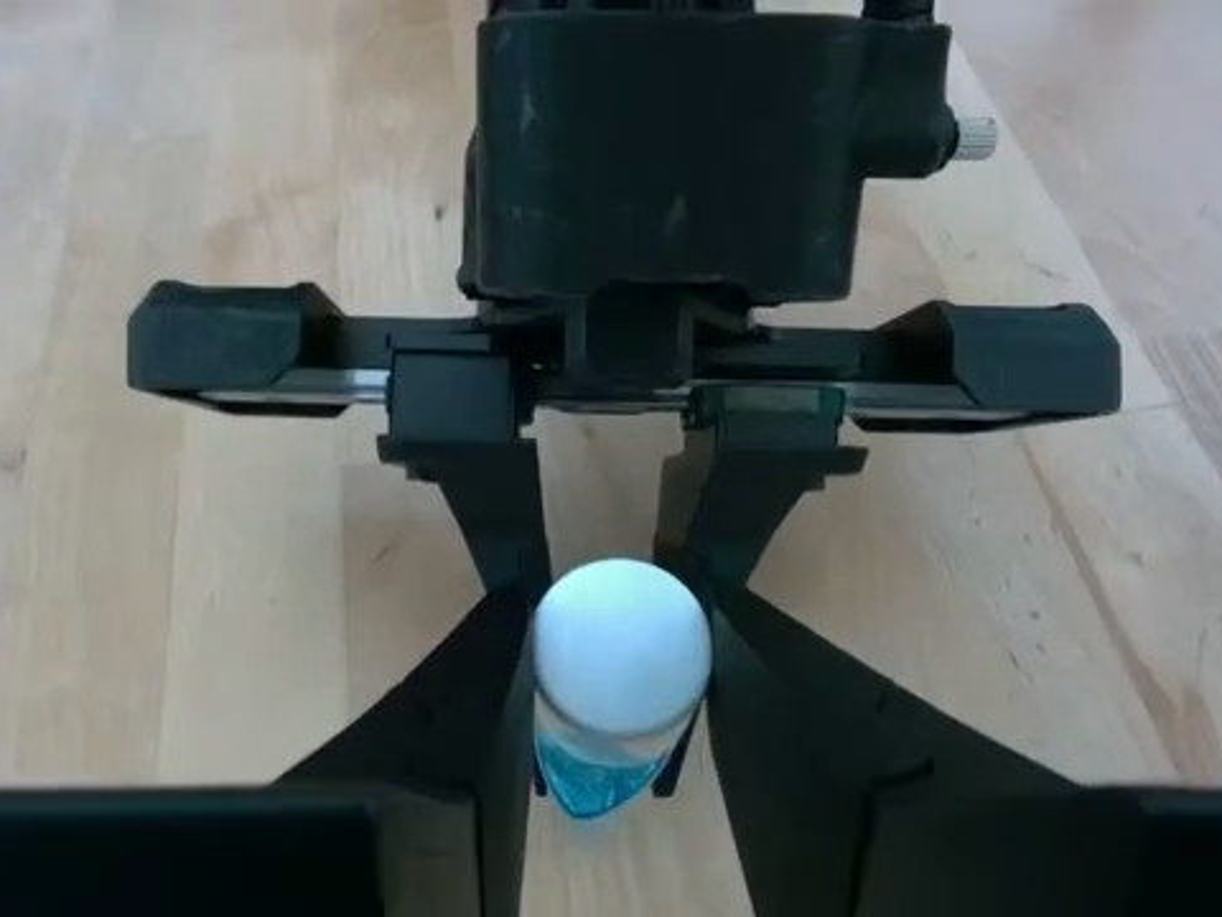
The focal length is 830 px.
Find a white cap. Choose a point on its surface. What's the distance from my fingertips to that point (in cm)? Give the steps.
Where the fingertips would meet: pixel (610, 610), depth ~ 11.0 cm
White cap: pixel (619, 625), depth ~ 9.4 cm
Forward = object depth - fingertip depth = 9.4 - 11.0 = -1.6 cm
Right of the fingertips ~ 0.0 cm
Down from the fingertips ~ -0.1 cm
Distance = sqrt(forward**2 + right**2 + down**2) = sqrt((-1.6)**2 + 0.0**2 + (-0.1)**2) = 1.6 cm
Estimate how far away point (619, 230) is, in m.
0.098
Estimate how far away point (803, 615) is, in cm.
20.7
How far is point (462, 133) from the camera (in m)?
0.305
